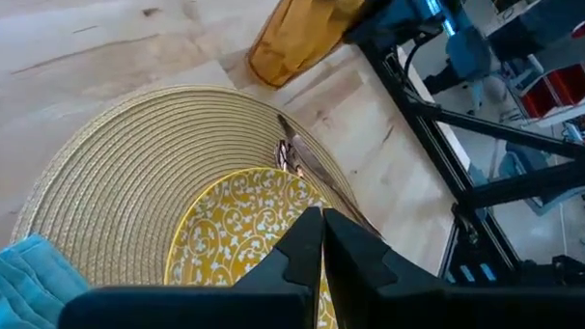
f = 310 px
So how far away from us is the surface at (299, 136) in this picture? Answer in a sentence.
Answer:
The camera is separated from the surface at (299, 136) by 40 cm.
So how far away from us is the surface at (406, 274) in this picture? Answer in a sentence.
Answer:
The camera is separated from the surface at (406, 274) by 6 cm.
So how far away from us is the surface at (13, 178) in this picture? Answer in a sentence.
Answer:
The camera is separated from the surface at (13, 178) by 21 cm.
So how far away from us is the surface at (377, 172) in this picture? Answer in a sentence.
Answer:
The camera is separated from the surface at (377, 172) by 49 cm.
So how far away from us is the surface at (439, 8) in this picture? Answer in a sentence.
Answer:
The camera is separated from the surface at (439, 8) by 24 cm.
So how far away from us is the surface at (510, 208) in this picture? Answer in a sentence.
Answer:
The camera is separated from the surface at (510, 208) by 290 cm.
